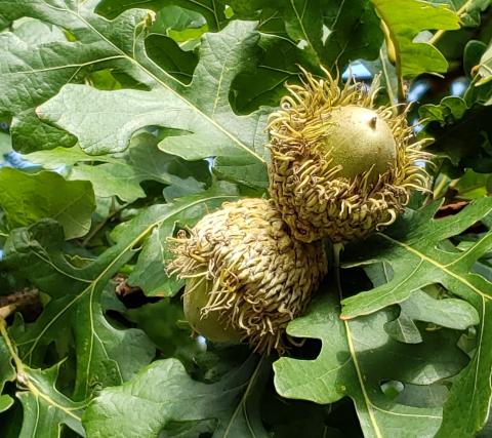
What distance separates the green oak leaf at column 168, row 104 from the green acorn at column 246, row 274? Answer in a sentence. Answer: In the real scene, the green oak leaf at column 168, row 104 and the green acorn at column 246, row 274 are separated by 0.073 m, point to point.
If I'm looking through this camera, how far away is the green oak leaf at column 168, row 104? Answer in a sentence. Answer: Measured from the camera, the green oak leaf at column 168, row 104 is 0.404 m away.
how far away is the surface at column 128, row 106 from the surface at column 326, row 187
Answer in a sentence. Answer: distance from the surface at column 326, row 187 to the surface at column 128, row 106 is roughly 0.073 m
